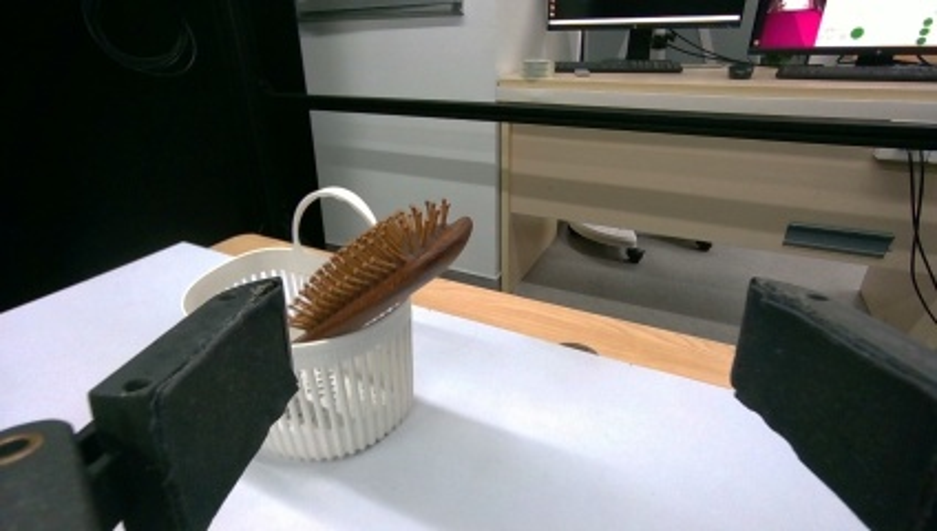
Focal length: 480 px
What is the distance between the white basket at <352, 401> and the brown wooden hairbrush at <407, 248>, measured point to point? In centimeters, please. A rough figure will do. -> Approximately 11 centimeters.
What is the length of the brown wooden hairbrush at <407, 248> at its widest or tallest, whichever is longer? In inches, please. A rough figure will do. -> Approximately 4 inches.
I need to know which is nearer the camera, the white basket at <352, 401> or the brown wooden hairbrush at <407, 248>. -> The brown wooden hairbrush.
